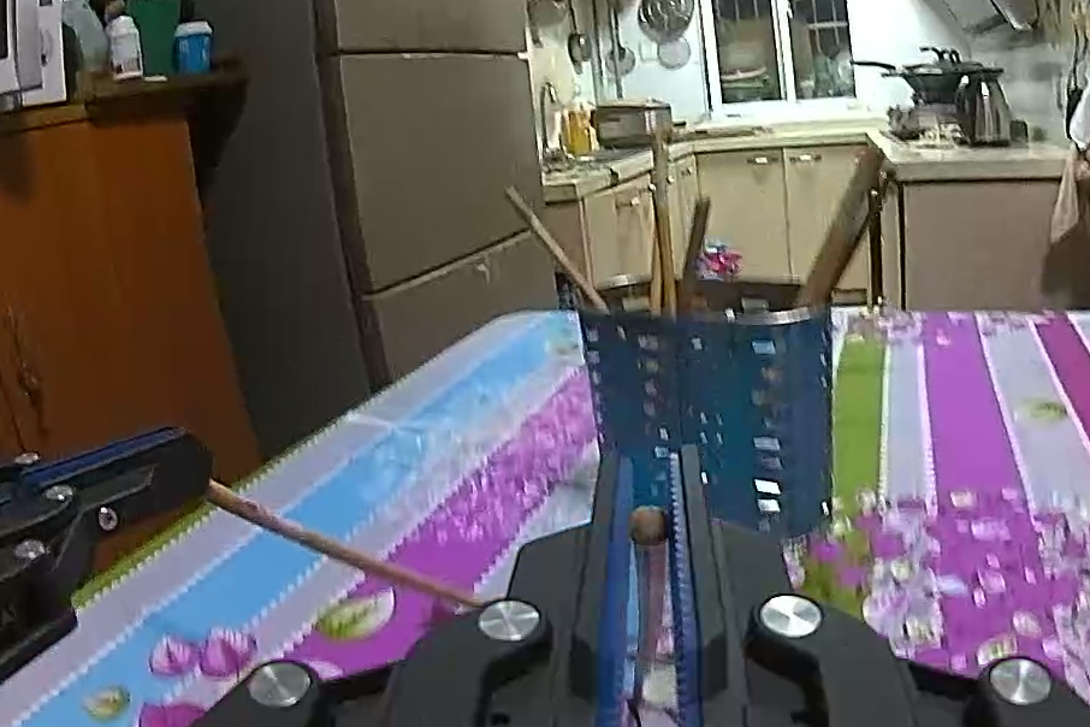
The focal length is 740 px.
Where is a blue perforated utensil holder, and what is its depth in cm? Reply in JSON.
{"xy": [736, 379], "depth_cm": 38.6}
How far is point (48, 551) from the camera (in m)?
0.101
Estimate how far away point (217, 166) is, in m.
1.067
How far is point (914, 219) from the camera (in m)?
1.703
